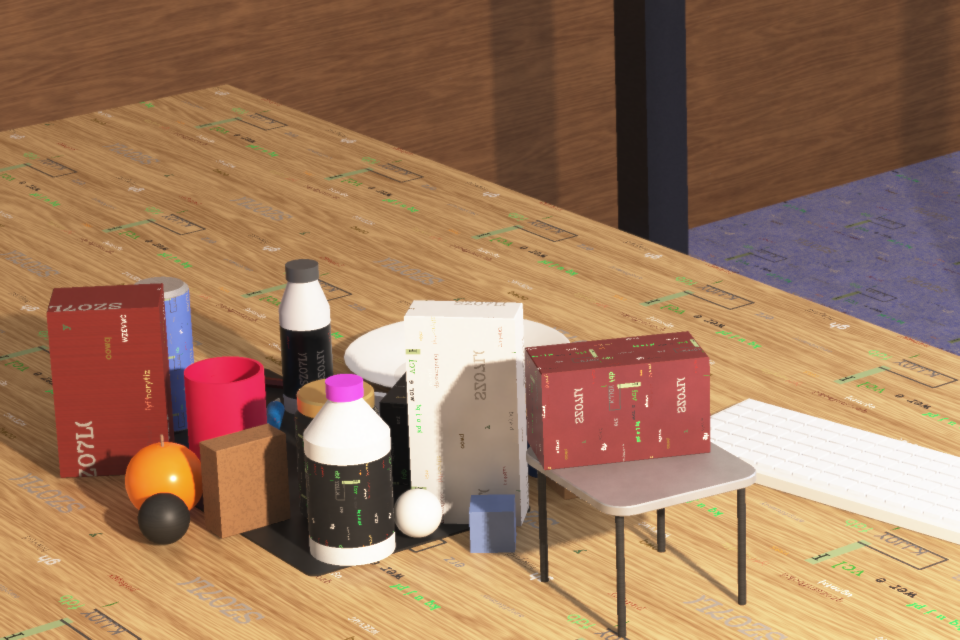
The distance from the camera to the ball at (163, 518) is 2.53m.
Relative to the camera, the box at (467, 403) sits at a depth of 2.53m.
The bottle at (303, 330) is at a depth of 2.78m.
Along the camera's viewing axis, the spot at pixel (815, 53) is 6.21m out.
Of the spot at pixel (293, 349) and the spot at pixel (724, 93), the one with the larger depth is the spot at pixel (724, 93).
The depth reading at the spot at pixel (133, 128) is 3.74m.
